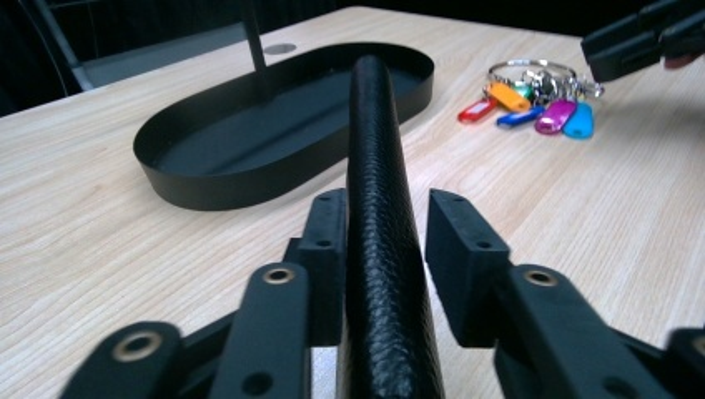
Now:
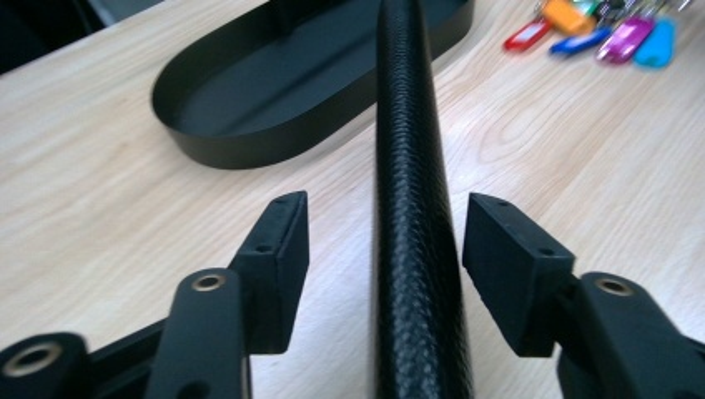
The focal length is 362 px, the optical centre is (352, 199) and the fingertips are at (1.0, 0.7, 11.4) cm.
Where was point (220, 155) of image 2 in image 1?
[197, 195]
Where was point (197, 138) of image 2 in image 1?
[177, 178]
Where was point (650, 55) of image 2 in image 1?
[576, 128]
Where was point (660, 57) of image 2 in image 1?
[584, 130]
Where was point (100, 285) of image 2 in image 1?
[52, 318]
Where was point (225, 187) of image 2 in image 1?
[198, 226]
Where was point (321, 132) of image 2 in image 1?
[296, 179]
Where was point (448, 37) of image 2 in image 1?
[411, 107]
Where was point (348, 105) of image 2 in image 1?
[322, 156]
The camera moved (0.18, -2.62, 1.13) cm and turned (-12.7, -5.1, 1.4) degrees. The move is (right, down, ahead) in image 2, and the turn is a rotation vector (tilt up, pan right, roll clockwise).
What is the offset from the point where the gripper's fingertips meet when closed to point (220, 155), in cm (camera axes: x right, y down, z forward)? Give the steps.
In image 1: (197, 195)
Lens distortion: small
Corrected for the turn = (197, 195) rotated by (12.7, 5.1, -1.4) degrees = (229, 118)
Disparity in y = 118 - 155 = -37 px
Pixels from centre = 118 - 199 = -81 px
Depth = (focal length * move down - pixels from centre * move ahead) / disparity = (362 * (-2.62) - (-81) * 1.13) / (-37) = (-948.44 - (-91.53)) / (-37) = -856.91 / (-37) = 23.2 cm
Right of the camera = (x - centre x) * depth / focal length = (220 - 352) * 23.2 / 362 = -8.5 cm
Down from the camera = (y - centre y) * depth / focal length = (155 - 199) * 23.2 / 362 = -2.8 cm
Offset = (right, down, depth) - fingertips = (-8.5, -2.8, 23.2) - (1.0, 0.7, 11.4) = (-9.5, -3.5, 11.8) cm
If I closed now, would that point be between the fingertips? no
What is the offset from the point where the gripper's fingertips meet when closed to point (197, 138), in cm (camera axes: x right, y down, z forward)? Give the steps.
In image 1: (177, 178)
Lens distortion: small
Corrected for the turn = (177, 178) rotated by (12.7, 5.1, -1.4) degrees = (208, 101)
Disparity in y = 101 - 138 = -37 px
Pixels from centre = 101 - 199 = -98 px
Depth = (focal length * move down - pixels from centre * move ahead) / disparity = (362 * (-2.62) - (-98) * 1.13) / (-37) = (-948.44 - (-110.74)) / (-37) = -837.7 / (-37) = 22.6 cm
Right of the camera = (x - centre x) * depth / focal length = (197 - 352) * 22.6 / 362 = -9.7 cm
Down from the camera = (y - centre y) * depth / focal length = (138 - 199) * 22.6 / 362 = -3.8 cm
Offset = (right, down, depth) - fingertips = (-9.7, -3.8, 22.6) - (1.0, 0.7, 11.4) = (-10.7, -4.5, 11.2) cm
If I closed now, would that point be between the fingertips? no
